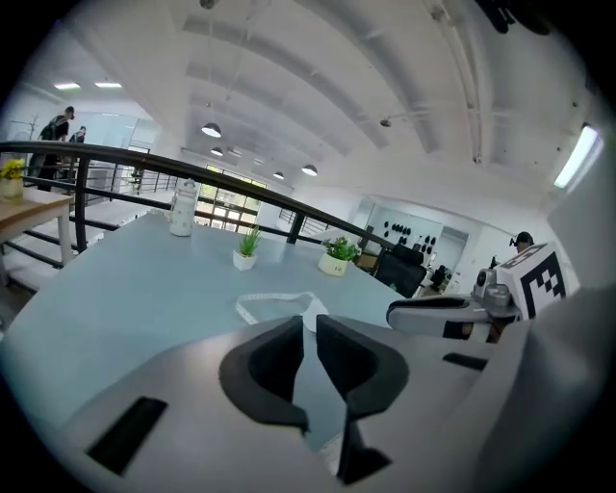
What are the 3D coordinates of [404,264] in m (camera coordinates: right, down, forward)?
(1.015, 0.208, 1.370)

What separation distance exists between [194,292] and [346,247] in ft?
1.81

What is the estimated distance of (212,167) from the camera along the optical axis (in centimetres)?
495.3

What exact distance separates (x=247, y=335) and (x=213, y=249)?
0.46m

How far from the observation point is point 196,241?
43.9 cm

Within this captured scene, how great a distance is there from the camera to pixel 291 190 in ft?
21.33

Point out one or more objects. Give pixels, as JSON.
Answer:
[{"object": "tape measure", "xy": [314, 313]}]

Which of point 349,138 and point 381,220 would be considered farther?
point 381,220

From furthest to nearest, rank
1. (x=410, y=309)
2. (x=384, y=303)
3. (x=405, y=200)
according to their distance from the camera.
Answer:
(x=405, y=200) > (x=384, y=303) > (x=410, y=309)

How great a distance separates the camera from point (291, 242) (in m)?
1.03

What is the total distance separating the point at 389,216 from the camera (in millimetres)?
5155

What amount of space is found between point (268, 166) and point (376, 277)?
20.738 feet

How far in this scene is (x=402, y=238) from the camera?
4.67 m

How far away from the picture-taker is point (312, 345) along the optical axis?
0.24 metres

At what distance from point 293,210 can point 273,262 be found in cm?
51.1

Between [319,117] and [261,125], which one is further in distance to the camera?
[261,125]

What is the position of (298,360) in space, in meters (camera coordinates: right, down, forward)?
(-0.007, 0.086, 0.091)

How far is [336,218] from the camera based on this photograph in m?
1.17
